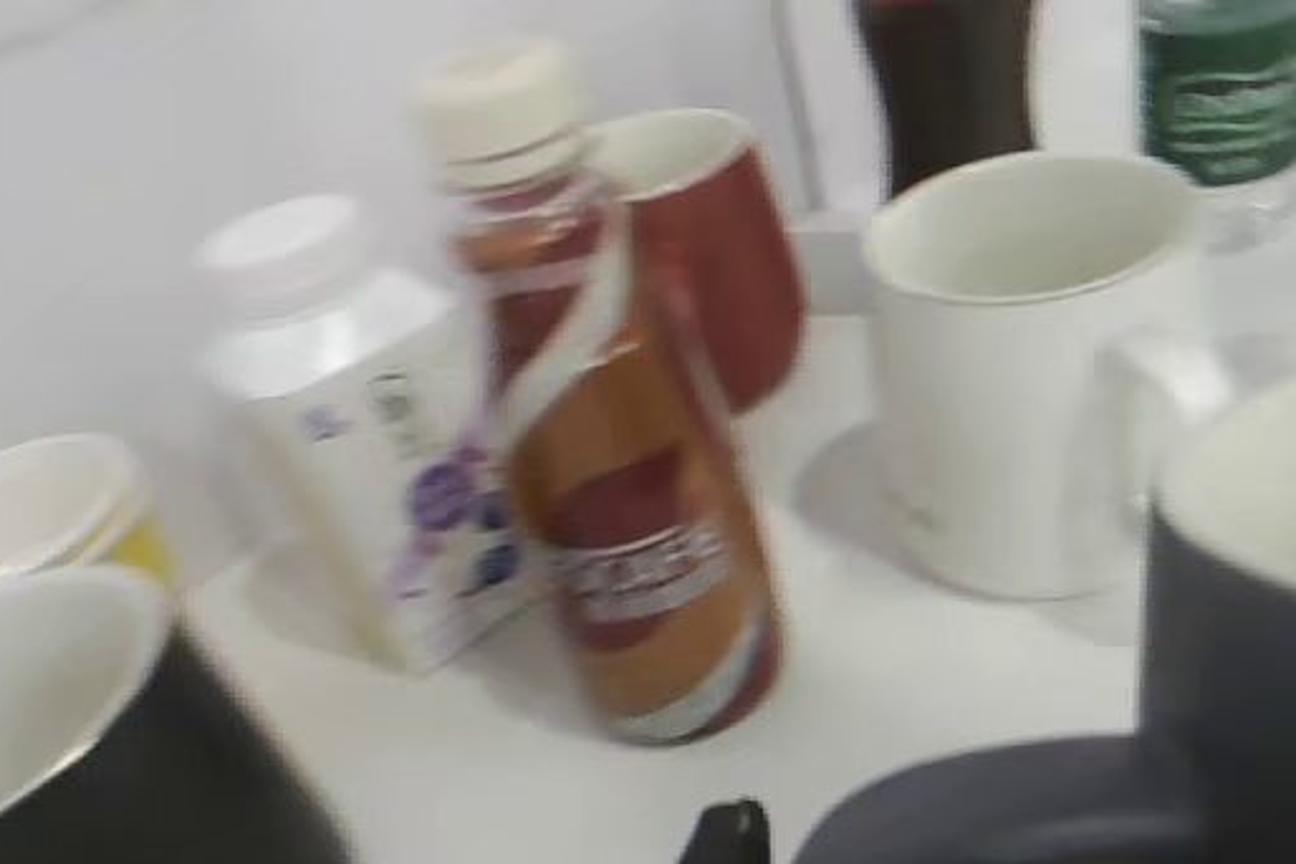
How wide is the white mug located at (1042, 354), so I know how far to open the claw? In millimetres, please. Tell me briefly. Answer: Edge to edge, the white mug located at (1042, 354) spans 81 mm.
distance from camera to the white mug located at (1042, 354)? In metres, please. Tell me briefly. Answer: The range from the camera to the white mug located at (1042, 354) is 0.283 m.
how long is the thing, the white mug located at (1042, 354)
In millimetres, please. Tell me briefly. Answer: The real-world length of the white mug located at (1042, 354) comes to approximately 121 mm.
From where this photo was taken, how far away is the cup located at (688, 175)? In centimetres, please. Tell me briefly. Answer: Looking through the camera, the cup located at (688, 175) is about 39.9 cm away.
